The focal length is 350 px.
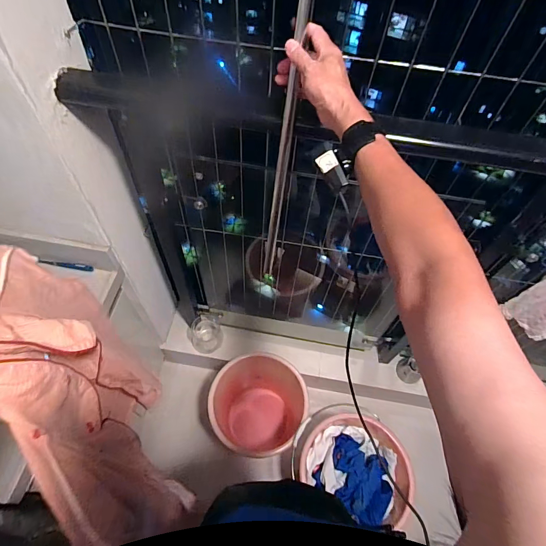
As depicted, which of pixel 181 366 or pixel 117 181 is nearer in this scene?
pixel 117 181

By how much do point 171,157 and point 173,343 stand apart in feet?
2.835

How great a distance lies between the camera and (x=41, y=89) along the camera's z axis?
614 millimetres

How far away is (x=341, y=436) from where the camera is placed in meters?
1.202

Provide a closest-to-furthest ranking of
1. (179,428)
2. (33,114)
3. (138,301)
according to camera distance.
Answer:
(33,114) → (138,301) → (179,428)

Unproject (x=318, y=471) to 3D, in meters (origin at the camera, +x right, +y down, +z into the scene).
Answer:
(0.150, 0.653, 1.159)

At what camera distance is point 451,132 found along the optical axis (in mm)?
719

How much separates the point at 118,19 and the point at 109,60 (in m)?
0.076

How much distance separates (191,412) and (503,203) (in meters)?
1.349

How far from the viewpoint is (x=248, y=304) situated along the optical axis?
1477 mm

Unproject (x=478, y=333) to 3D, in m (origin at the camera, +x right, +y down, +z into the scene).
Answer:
(0.171, 0.050, 0.291)

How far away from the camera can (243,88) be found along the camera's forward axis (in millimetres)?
729

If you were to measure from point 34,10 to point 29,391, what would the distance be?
0.608 meters

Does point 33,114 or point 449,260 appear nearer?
point 449,260

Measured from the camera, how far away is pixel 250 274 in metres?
1.432

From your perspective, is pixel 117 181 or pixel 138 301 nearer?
pixel 117 181

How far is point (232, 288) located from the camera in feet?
4.787

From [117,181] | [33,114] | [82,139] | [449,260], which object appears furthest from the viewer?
[117,181]

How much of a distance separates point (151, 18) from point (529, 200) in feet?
2.646

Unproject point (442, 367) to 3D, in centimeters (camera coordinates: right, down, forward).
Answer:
(13.9, 7.7, 28.8)

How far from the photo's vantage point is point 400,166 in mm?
418

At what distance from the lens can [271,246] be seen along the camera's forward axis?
0.776 m

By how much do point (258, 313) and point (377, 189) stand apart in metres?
1.127
